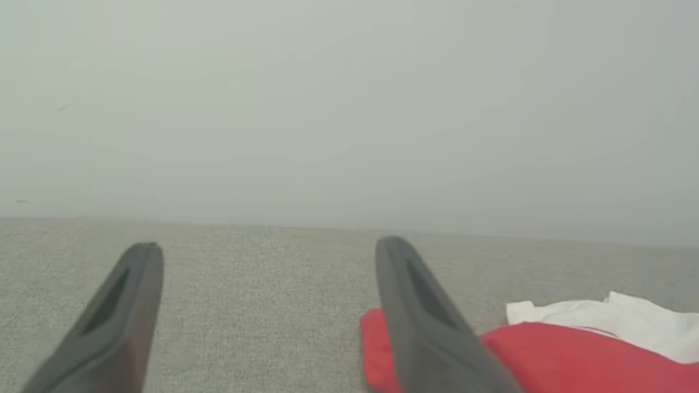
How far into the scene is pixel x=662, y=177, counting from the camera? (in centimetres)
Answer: 63.2 centimetres
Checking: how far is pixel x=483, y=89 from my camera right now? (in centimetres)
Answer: 56.1 centimetres
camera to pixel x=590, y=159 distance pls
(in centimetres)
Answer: 60.9 centimetres
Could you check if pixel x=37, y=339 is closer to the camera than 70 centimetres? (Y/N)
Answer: Y
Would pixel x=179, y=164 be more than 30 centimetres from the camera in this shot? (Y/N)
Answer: Y
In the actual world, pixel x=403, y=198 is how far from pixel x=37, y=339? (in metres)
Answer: 0.406 metres
